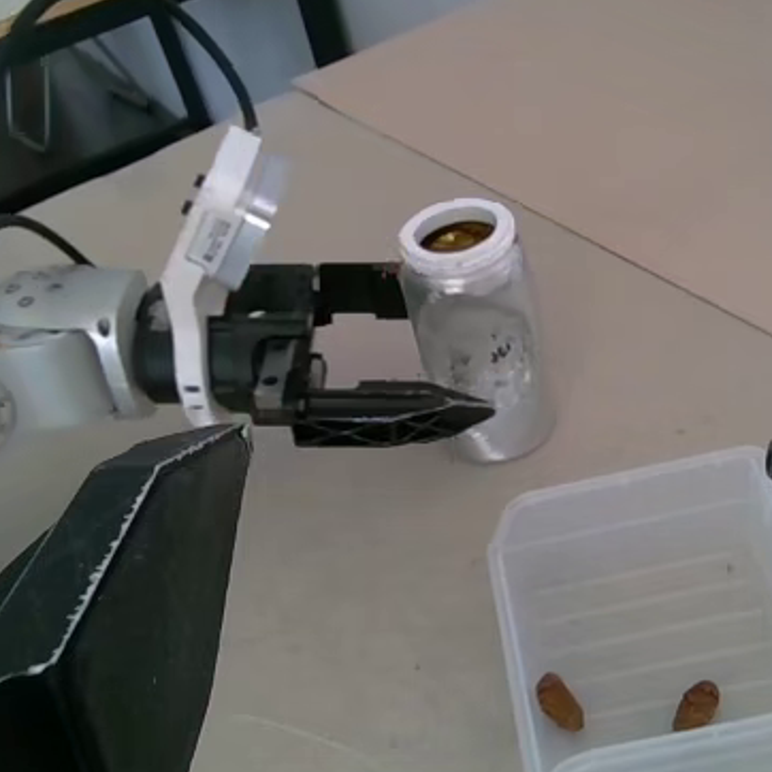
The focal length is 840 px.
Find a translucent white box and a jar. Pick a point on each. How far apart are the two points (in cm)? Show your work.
Translucent white box: at (651, 581), depth ≈ 31.9 cm
Jar: at (465, 276), depth ≈ 32.9 cm
Difference in the image plane ≈ 13.6 cm
Depth difference = 32.9 − 31.9 = 1.0 cm
Total distance = √(difference in the image plane² + depth difference²) = √(13.6² + 1.0²) = 13.6 cm
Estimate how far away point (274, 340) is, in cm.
31.9
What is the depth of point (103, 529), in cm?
6.9
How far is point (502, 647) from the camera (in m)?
0.31
